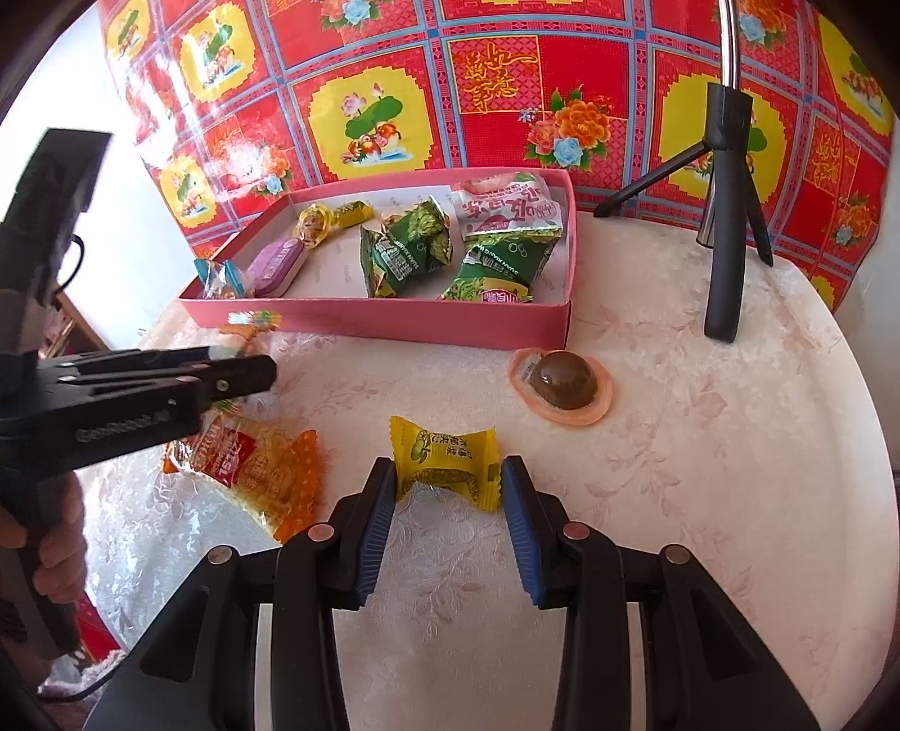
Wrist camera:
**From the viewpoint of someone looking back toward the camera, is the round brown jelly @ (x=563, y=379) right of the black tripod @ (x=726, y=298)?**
Yes.

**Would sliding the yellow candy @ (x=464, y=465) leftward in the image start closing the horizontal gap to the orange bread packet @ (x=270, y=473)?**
Yes.

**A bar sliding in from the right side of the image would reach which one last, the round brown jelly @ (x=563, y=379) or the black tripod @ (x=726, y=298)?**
The round brown jelly.

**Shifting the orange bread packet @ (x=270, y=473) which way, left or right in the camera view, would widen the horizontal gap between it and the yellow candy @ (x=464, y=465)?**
Left.

